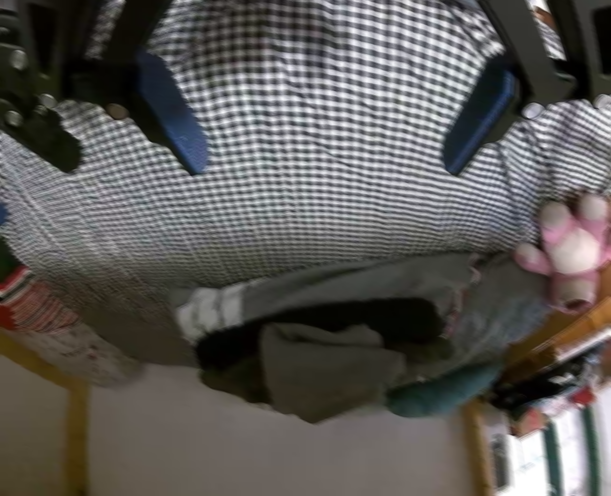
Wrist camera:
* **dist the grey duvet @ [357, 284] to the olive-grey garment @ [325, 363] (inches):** 8.5
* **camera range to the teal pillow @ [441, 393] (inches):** 39.1
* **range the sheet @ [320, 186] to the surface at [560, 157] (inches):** 24.6
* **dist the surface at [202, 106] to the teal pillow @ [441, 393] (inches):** 50.0
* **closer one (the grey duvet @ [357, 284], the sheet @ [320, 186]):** sheet
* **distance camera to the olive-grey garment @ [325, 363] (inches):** 26.4
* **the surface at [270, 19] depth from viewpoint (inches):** 12.6
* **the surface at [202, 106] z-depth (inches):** 16.5
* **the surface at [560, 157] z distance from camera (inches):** 18.9
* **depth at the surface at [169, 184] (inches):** 21.0
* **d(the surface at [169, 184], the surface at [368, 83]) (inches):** 16.8
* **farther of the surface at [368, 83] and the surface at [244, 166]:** surface at [244, 166]
